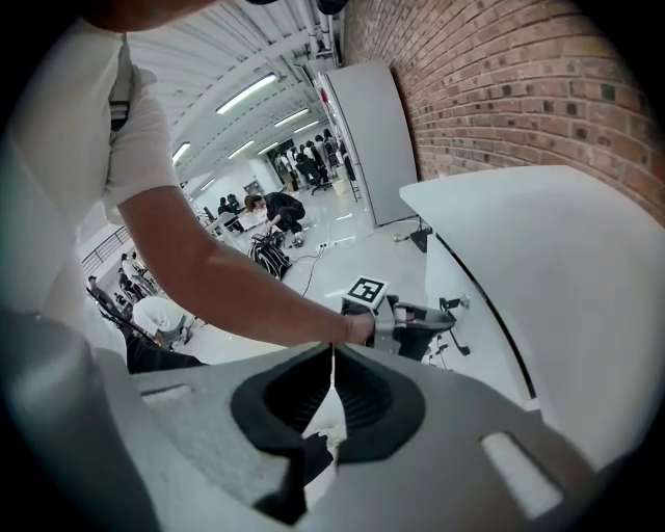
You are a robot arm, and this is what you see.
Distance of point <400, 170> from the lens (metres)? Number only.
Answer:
1.247
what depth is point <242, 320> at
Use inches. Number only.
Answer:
6.7
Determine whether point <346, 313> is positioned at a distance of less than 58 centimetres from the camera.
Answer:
yes
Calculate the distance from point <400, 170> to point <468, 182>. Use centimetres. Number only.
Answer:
130.9
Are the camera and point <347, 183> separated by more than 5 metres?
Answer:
no
